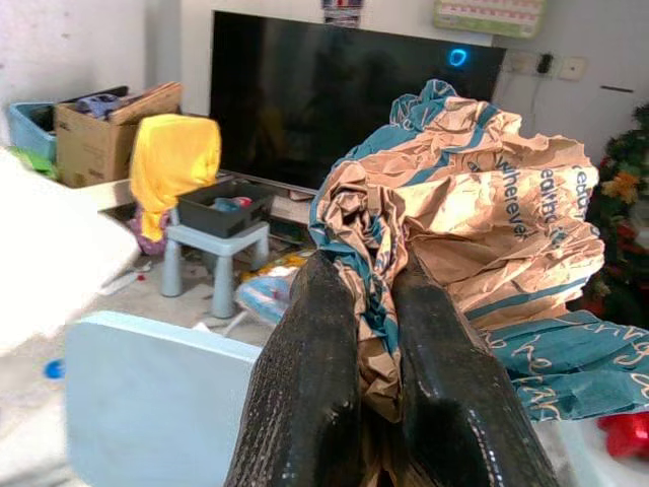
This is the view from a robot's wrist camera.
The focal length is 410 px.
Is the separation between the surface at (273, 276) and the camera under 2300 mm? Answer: Yes.
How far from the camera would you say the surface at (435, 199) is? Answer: 106 mm.
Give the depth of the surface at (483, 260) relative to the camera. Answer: 111 mm.
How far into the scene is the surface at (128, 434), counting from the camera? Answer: 417 mm.
